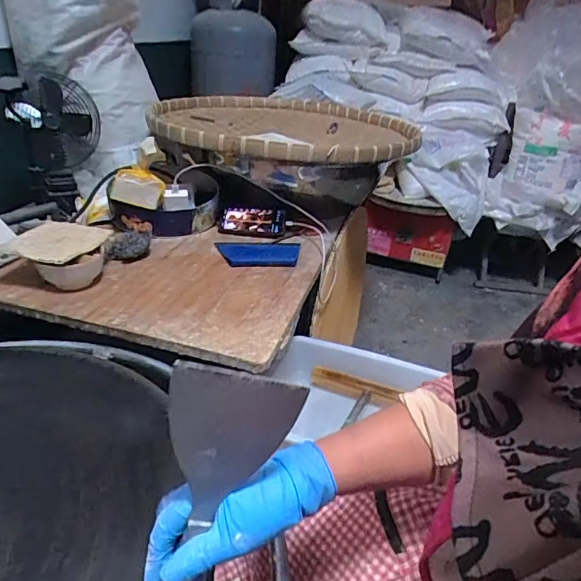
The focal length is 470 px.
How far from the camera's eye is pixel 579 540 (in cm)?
16.9

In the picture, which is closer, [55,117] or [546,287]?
[55,117]

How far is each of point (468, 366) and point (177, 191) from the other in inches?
37.73

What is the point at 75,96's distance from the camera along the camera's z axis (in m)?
1.28

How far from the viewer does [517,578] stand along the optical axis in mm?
181

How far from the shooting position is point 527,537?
175mm

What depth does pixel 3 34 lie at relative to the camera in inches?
63.88

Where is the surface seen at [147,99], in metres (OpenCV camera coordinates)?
(-0.446, -0.598, 1.453)

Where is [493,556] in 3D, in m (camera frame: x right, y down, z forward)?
(0.080, 0.105, 0.183)

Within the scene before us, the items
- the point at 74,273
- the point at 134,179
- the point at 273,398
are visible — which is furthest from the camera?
the point at 134,179

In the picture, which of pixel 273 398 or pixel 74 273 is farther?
pixel 74 273

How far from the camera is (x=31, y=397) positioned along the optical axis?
1.920 feet

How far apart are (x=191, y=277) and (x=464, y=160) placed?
52.35 inches

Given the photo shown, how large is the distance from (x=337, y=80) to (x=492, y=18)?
745 mm

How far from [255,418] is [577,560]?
215mm

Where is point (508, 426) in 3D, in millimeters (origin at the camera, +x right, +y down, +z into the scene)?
(103, 65, 220)

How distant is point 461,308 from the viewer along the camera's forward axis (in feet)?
6.33

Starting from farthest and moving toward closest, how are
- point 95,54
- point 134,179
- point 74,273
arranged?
point 95,54, point 134,179, point 74,273

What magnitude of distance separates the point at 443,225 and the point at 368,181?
32.12 inches

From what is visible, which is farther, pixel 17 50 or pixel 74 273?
pixel 17 50

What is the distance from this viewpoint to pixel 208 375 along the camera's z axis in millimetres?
319

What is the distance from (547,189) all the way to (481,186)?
9.66 inches

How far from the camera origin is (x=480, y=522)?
0.19m
